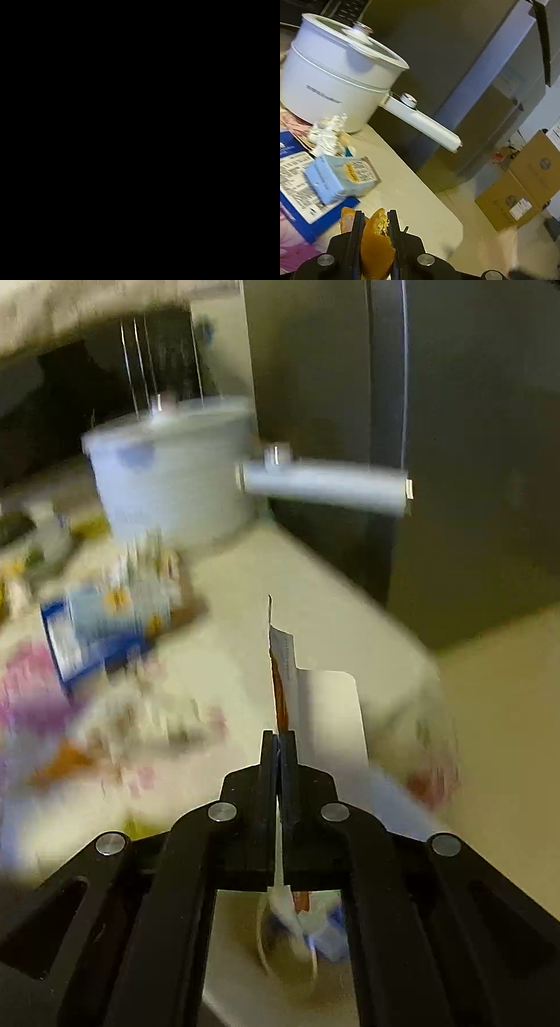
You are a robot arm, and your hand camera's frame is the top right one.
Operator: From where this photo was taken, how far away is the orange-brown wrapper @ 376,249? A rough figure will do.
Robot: 8 centimeters
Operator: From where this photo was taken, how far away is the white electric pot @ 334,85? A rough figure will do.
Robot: 33 centimeters
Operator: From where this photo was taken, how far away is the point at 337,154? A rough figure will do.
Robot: 30 centimeters
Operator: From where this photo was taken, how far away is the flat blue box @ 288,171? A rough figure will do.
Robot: 23 centimeters
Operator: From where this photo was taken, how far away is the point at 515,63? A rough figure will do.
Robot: 52 centimeters
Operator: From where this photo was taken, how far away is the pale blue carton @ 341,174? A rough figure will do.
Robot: 24 centimeters
